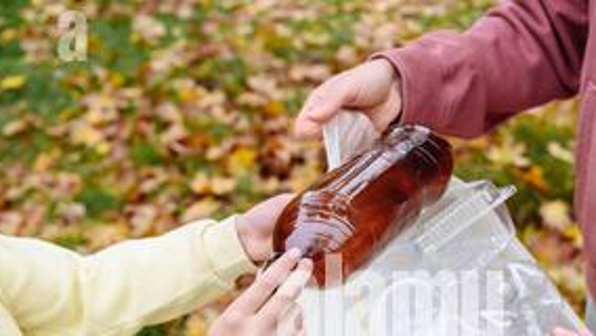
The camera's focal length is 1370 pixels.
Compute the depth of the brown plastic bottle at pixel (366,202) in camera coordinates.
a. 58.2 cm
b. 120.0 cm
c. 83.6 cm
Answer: b
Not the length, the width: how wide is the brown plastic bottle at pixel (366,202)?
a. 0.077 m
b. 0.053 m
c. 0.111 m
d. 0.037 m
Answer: a
